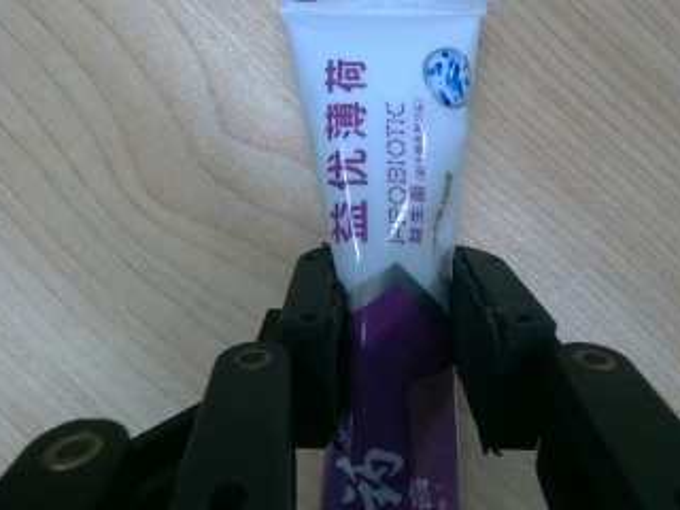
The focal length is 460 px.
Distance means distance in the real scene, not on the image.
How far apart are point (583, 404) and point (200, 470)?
0.150 feet

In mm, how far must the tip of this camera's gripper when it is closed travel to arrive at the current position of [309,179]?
33

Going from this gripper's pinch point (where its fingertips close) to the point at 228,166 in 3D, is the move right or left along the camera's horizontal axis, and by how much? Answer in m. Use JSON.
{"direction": "left", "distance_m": 0.041}

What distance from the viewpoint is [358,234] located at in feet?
0.270

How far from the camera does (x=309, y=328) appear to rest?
0.070 metres

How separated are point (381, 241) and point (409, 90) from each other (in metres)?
0.027

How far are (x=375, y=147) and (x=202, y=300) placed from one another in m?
0.062

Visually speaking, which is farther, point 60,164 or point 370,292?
point 60,164

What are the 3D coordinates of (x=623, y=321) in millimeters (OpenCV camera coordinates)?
(70, 16, 110)

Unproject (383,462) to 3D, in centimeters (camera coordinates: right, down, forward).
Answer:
(0.7, 3.4, 7.5)

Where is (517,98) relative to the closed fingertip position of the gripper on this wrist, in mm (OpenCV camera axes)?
(31, -46, 1)

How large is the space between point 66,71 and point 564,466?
141mm

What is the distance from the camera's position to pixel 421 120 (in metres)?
0.081

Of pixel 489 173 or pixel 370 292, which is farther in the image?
pixel 489 173

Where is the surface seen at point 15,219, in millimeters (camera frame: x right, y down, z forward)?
(-84, -9, 122)

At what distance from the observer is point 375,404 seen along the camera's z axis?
78 mm

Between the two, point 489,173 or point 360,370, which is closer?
point 360,370

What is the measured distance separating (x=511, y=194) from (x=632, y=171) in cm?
3.0

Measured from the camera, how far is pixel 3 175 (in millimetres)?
123

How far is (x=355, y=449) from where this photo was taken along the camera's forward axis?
0.251 feet

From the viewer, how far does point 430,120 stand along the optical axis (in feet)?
0.267

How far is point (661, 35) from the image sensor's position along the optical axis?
0.111 meters

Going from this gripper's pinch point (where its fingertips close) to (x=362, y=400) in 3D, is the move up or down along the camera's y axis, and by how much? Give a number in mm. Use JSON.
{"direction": "down", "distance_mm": 18}

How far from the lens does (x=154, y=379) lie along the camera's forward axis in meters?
0.118

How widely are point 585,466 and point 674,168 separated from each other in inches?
3.51
